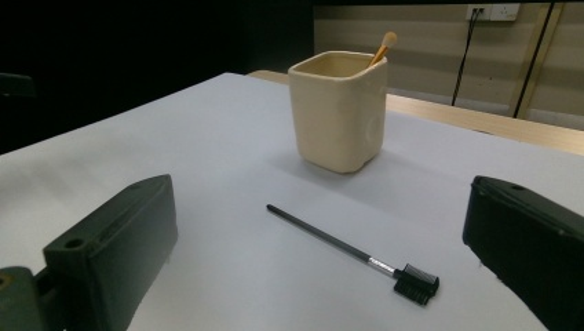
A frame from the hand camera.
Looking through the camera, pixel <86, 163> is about 423 millimetres away.
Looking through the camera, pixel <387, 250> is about 241 millimetres away.
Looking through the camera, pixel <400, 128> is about 397 millimetres away.
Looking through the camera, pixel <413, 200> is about 284 millimetres away.
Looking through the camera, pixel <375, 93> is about 294 millimetres away.
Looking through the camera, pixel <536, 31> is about 1106 millimetres away.
